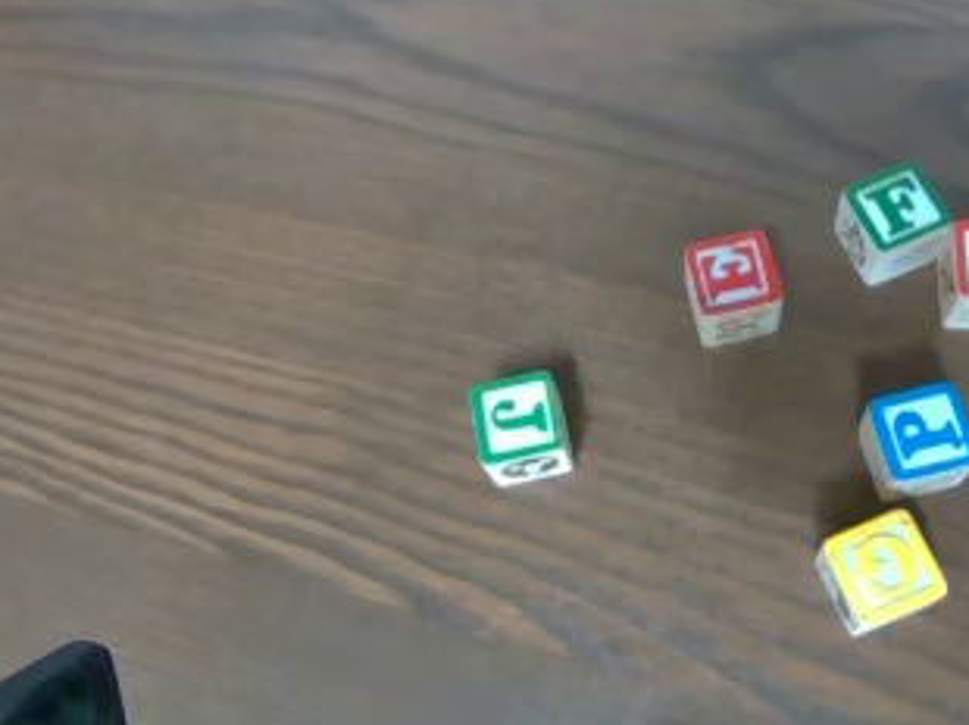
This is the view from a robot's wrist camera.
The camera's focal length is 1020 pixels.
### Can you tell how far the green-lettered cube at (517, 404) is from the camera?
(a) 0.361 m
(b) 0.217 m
a

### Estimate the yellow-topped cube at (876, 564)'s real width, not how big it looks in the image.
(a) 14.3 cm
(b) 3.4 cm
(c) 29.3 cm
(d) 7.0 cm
b

